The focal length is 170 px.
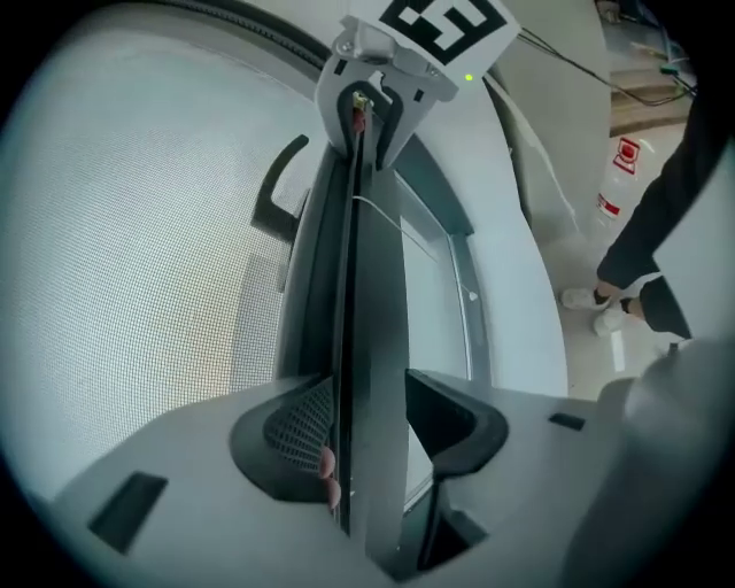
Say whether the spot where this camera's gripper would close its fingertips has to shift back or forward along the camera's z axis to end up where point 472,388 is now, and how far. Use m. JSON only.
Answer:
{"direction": "back", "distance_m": 0.050}

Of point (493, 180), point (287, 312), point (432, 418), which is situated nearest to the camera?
point (432, 418)

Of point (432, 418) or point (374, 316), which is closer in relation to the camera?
point (432, 418)

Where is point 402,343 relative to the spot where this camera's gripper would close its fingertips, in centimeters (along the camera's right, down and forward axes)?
(1.9, -1.2, 2.1)

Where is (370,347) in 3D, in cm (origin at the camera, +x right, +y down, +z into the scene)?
(0.2, 3.7, 11.1)

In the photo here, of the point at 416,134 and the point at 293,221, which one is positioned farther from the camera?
the point at 416,134

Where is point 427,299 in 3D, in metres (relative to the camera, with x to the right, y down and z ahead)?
(0.182, 0.023, 0.509)

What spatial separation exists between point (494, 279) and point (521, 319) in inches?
7.81

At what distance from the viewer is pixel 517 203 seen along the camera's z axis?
56.0 cm

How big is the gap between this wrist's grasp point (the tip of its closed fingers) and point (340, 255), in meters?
0.083

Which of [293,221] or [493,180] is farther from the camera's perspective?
[493,180]

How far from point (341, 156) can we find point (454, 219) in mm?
706

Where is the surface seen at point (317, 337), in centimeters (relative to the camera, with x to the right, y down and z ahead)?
(-3.0, 2.7, 9.8)

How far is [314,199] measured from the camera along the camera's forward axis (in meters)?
0.114

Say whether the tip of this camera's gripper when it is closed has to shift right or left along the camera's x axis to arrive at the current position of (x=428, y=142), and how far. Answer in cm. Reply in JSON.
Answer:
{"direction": "right", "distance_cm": 17.5}

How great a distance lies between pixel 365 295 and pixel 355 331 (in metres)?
0.025

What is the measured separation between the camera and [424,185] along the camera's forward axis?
53.5 cm

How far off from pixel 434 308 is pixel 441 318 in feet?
0.162

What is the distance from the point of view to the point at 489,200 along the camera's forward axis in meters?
0.586

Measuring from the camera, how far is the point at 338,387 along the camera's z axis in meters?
0.096

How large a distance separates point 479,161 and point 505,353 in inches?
27.20

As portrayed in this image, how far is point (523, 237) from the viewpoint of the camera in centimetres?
57.5

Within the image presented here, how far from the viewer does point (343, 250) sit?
118mm

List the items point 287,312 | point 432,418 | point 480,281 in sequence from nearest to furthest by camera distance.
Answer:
point 432,418, point 287,312, point 480,281

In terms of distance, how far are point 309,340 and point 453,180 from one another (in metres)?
0.693

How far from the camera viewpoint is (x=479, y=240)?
2.351ft

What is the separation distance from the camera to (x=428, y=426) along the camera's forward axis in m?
0.069
